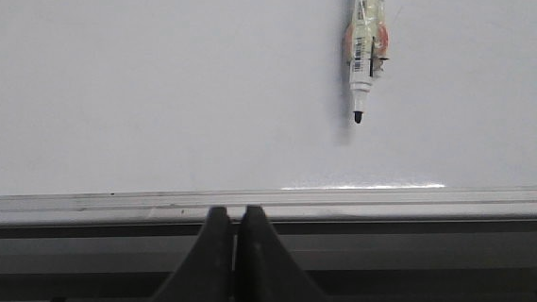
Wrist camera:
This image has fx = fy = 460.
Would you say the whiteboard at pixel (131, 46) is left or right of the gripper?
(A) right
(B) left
(B) left
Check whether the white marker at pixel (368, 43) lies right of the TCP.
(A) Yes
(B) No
(A) Yes
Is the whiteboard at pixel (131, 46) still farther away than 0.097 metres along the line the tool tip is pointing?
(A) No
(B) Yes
(B) Yes
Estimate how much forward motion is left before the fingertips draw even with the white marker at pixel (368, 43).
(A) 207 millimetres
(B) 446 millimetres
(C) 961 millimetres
(A) 207 millimetres
